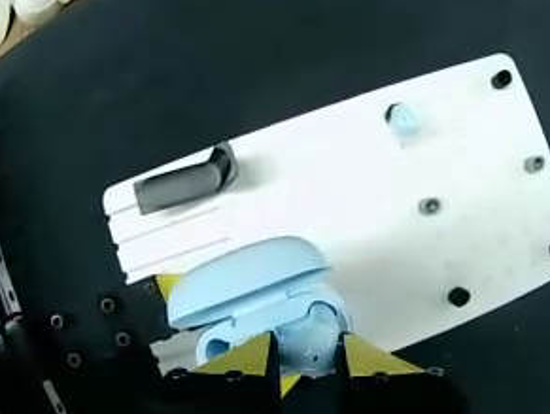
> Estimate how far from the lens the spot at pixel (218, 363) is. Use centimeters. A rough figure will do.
Approximately 9 cm
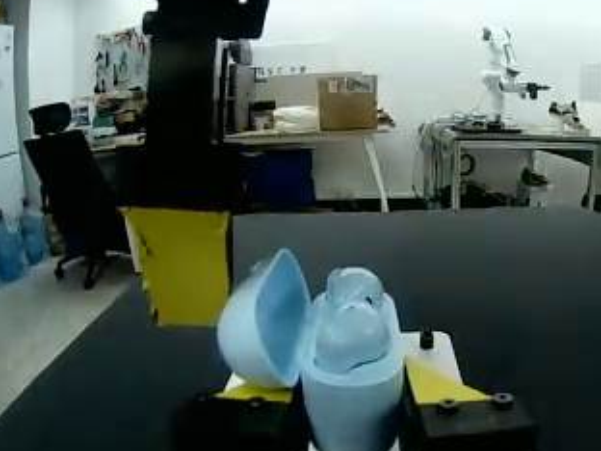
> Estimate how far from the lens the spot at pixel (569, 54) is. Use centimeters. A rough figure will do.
Approximately 247 cm
